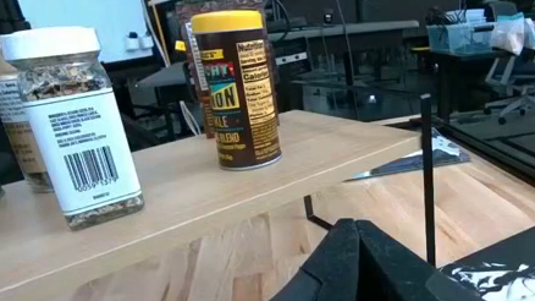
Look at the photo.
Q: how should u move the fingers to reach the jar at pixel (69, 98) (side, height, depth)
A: Using the gripper's own axes, the move from the fingertips to the jar at pixel (69, 98) is 148 mm left, 16 mm up and 119 mm forward.
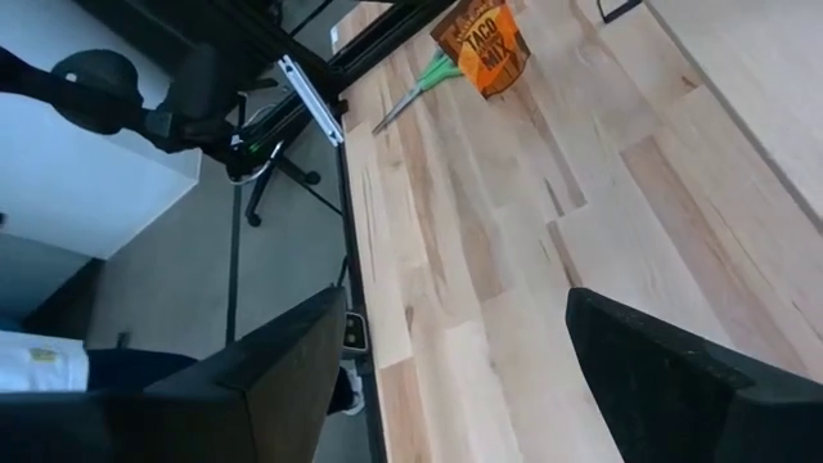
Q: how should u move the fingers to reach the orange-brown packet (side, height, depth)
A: Using the gripper's own axes, the move from the fingertips to the orange-brown packet is 50 mm right, 95 mm up and 376 mm forward.
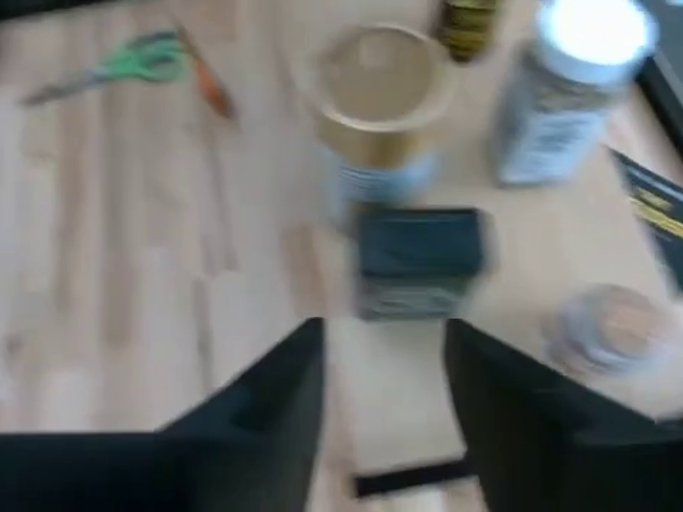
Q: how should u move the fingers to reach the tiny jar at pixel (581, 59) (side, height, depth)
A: Using the gripper's own axes, the move from the fingertips to the tiny jar at pixel (581, 59) is 89 mm right, 67 mm up and 114 mm forward.
